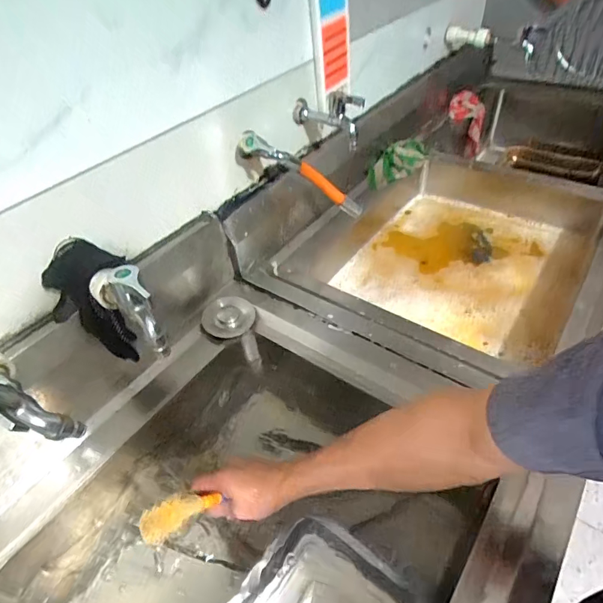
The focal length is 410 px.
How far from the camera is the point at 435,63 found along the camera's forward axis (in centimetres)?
122.5

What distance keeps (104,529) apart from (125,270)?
0.38 meters

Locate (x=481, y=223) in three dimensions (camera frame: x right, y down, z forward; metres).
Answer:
(0.422, -0.182, 0.956)

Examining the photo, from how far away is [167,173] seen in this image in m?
0.57

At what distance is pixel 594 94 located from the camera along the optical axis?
118.9 centimetres

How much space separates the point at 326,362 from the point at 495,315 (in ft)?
1.23

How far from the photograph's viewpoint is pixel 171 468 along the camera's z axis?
594 mm

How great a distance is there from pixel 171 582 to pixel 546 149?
4.633 ft

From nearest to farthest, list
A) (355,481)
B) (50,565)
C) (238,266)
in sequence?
(355,481)
(50,565)
(238,266)

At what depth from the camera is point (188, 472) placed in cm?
59.7

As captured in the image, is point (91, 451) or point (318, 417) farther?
point (318, 417)

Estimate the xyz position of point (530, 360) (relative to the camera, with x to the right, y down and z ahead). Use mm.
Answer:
(386, 99, 691)

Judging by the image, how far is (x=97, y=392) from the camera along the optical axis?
0.65 meters

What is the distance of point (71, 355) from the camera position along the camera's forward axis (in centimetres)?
62.3

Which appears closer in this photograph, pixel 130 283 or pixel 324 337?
pixel 130 283

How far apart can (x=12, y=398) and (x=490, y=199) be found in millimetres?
1007

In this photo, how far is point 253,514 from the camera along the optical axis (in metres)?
0.51

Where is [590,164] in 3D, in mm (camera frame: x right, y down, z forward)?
(868, -411, 1231)

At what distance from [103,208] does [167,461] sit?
36.4 cm

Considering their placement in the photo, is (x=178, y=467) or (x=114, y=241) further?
(x=178, y=467)

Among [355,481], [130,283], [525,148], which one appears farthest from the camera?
[525,148]

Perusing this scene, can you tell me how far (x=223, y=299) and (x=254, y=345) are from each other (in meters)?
0.09

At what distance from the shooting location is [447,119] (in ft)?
3.72
